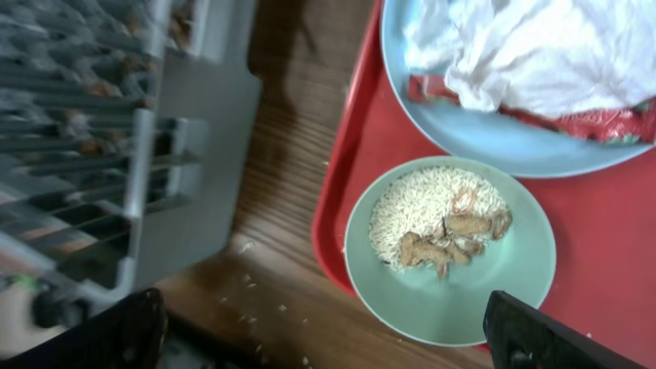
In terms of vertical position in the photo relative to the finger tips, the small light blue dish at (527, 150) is further up.
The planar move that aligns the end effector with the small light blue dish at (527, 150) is 5.1 in right and 0.1 in up.
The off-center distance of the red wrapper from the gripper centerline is 6.4 in right.
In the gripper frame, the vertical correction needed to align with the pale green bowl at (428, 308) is 4.4 in down.
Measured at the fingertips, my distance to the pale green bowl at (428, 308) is 6.8 in.
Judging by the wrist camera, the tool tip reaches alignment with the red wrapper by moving up.
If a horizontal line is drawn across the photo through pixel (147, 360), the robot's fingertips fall above it.
